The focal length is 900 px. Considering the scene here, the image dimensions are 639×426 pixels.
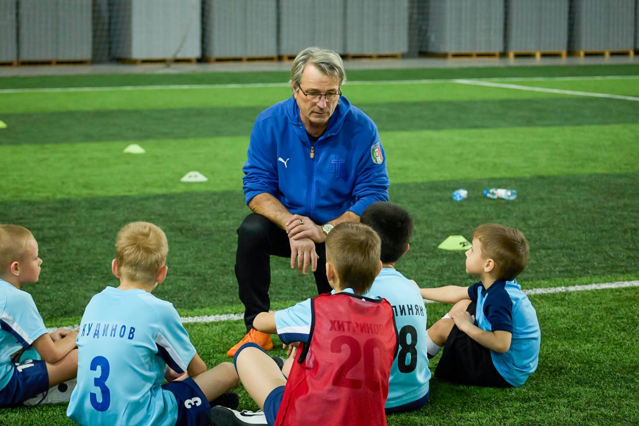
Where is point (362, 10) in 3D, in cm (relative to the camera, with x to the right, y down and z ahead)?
(116, -552, 2467)

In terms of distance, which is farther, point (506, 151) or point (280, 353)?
point (506, 151)

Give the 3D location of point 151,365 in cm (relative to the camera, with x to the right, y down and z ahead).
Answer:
(-63, 57, 337)

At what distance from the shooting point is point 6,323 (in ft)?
11.5

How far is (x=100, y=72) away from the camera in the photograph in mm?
21423

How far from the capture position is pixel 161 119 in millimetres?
13489

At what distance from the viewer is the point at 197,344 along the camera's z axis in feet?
15.0

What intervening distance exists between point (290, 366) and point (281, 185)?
57.1 inches

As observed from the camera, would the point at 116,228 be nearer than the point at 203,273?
No

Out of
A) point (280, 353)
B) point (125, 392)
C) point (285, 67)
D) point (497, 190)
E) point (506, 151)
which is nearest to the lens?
point (125, 392)

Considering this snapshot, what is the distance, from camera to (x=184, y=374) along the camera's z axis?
3.68 m

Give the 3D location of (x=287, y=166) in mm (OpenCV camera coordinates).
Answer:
(-171, -245, 4752)

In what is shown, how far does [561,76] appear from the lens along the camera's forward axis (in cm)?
2064

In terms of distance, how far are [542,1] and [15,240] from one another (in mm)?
24044

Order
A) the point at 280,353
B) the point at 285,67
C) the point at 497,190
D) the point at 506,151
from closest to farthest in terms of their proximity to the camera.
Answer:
the point at 280,353, the point at 497,190, the point at 506,151, the point at 285,67

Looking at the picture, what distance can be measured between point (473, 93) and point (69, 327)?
526 inches

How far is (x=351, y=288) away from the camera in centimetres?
320

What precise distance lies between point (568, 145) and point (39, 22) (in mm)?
15281

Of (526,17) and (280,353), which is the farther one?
(526,17)

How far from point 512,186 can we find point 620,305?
3.60 metres

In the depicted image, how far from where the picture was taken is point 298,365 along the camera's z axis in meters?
3.15

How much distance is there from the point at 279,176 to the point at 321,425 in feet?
6.35

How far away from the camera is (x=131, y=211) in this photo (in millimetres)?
7588
